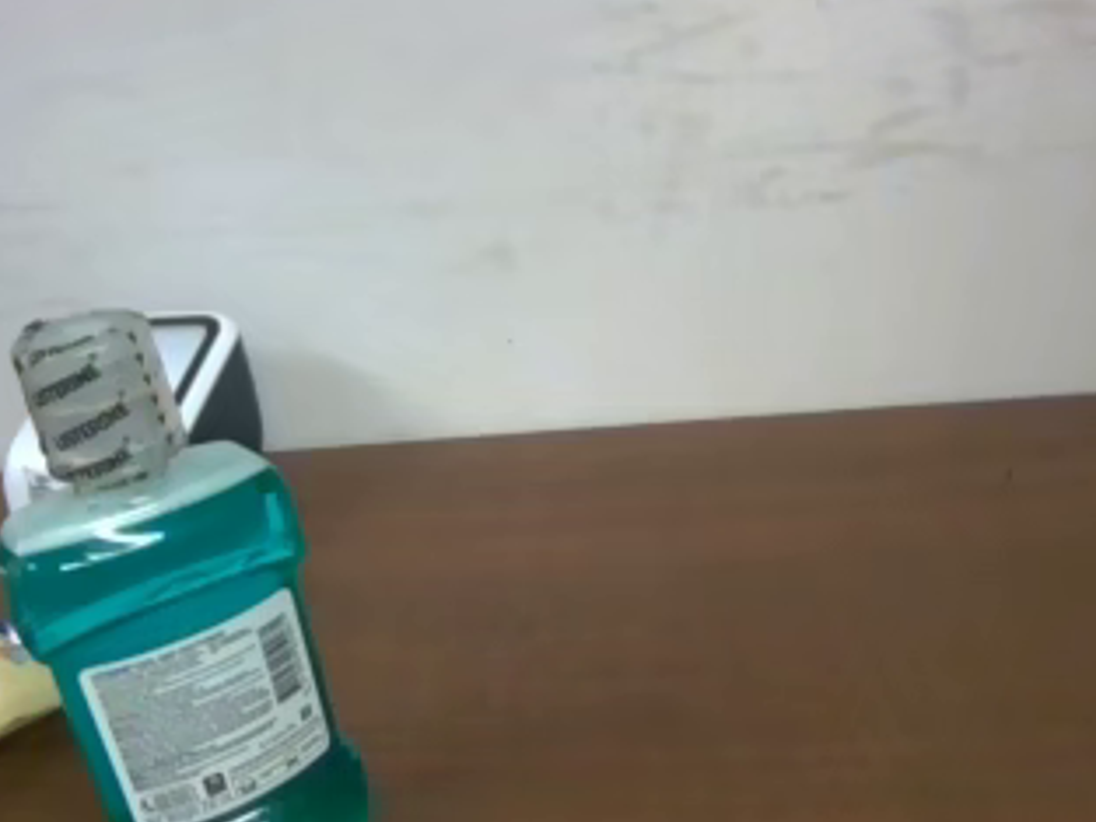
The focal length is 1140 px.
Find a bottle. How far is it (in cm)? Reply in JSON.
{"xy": [145, 561], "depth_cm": 27.9}
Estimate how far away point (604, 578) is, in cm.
49.0
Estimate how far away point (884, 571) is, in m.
0.472
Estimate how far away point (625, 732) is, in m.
0.396
